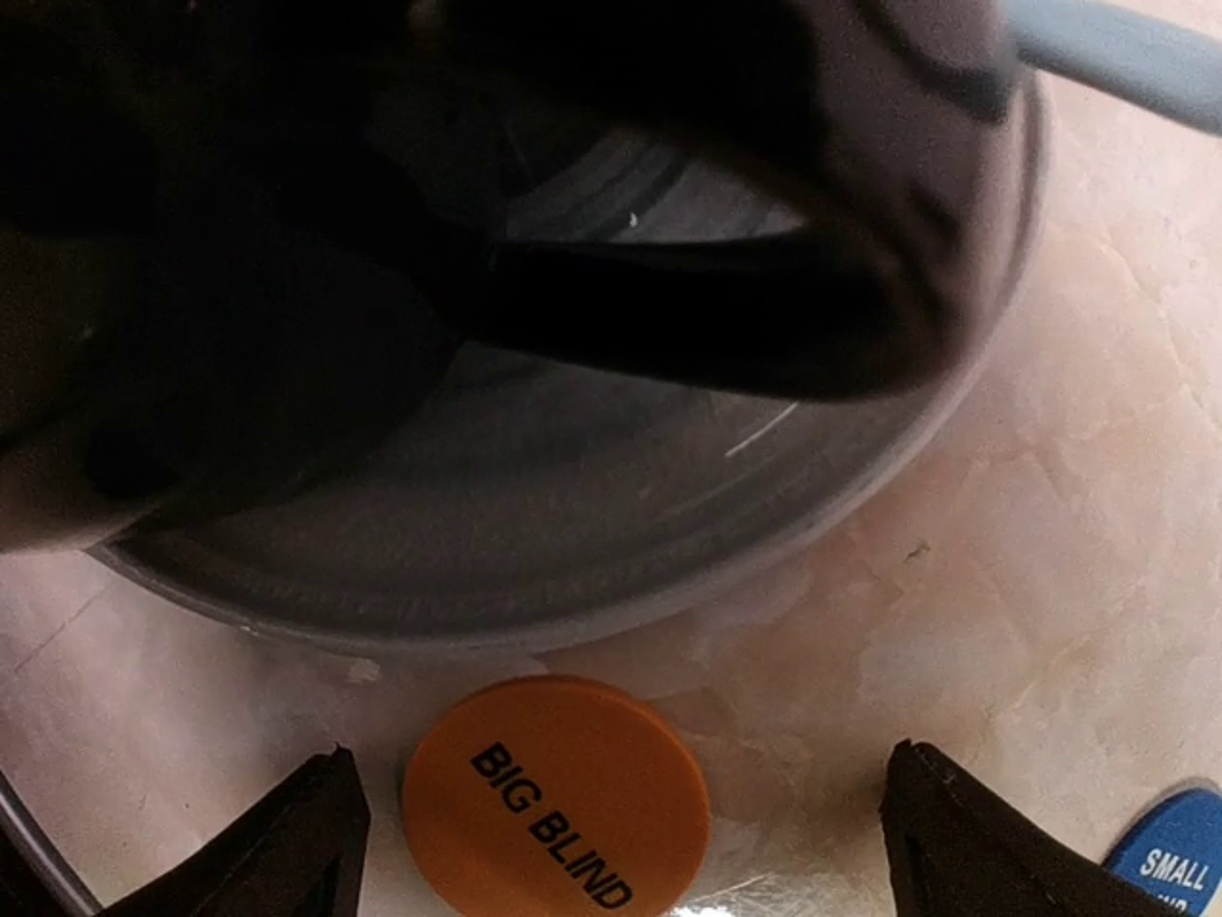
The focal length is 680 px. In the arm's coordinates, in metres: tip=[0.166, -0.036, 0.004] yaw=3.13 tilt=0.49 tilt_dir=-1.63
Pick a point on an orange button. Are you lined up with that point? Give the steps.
Orange button: at (558, 801)
Spot straight below the gripper: (621, 793)
Gap right in the image ≈ -0.010 m
Gap up in the image ≈ -0.001 m
Image right, in the arm's axes = (cos(yaw), sin(yaw)) = (cos(3.13), sin(3.13)) = (-1.000, 0.012)
Image up, in the arm's axes = (-sin(yaw), cos(yaw)) = (-0.012, -1.000)
Move = gap right × image right + gap up × image up = -0.010 × (-1.000, 0.012) + (-0.001) × (-0.012, -1.000) = (0.010, 0.001) m
Goal = tip + move = (0.166, -0.036) + (0.010, 0.001) = (0.176, -0.035) m
Length of the move = √(0.010² + 0.001²) = 0.010 m
Lined up (within 0.02 m)? 0.010 < 0.02, so yes
